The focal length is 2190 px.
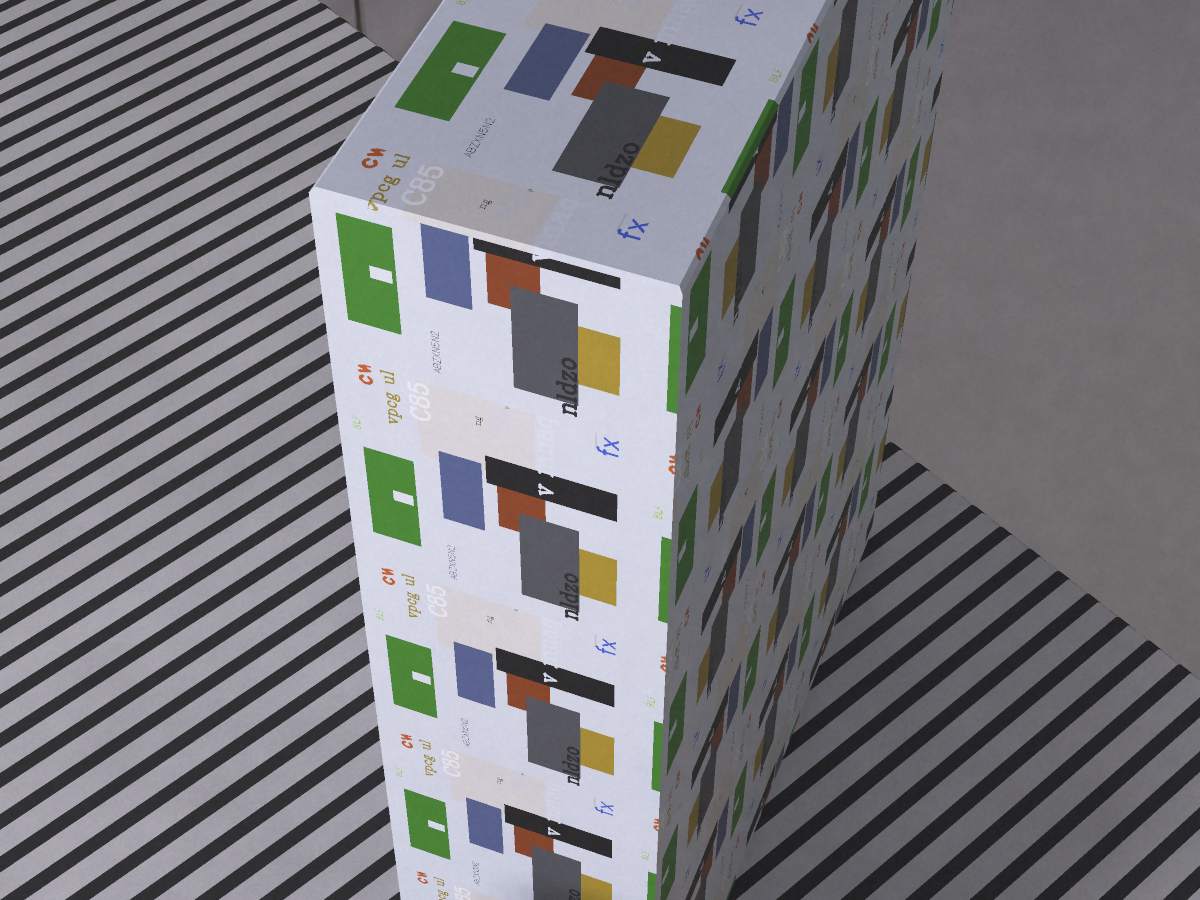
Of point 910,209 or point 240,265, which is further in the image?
point 240,265

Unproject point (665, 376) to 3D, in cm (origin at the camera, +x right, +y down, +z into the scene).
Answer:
(1.0, -1.1, 33.1)

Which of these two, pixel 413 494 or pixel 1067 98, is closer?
pixel 413 494

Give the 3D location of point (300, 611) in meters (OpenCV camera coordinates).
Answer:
(-0.085, 0.046, 0.624)

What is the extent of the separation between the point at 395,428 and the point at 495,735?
8.5cm

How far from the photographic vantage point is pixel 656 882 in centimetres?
44.5

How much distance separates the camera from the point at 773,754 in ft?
1.867

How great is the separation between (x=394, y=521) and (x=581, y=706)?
2.06 inches

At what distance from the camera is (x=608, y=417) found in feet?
1.126

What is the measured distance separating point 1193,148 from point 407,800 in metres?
1.444

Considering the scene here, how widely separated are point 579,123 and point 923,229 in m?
1.392

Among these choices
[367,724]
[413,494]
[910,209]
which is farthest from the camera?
[367,724]

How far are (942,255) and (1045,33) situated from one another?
295mm

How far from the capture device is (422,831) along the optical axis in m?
0.465

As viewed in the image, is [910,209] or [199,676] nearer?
[910,209]

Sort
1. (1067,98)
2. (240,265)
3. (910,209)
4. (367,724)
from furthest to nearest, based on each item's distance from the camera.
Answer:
(1067,98) → (240,265) → (367,724) → (910,209)

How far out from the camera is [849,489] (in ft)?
1.855

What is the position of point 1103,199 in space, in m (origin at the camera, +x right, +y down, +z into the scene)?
(0.397, -0.198, 1.727)

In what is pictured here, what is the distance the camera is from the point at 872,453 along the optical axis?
23.27 inches

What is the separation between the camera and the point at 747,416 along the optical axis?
0.395m

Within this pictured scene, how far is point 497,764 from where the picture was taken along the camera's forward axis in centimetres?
43.3

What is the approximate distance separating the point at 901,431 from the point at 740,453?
1.183 meters

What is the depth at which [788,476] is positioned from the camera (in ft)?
1.513
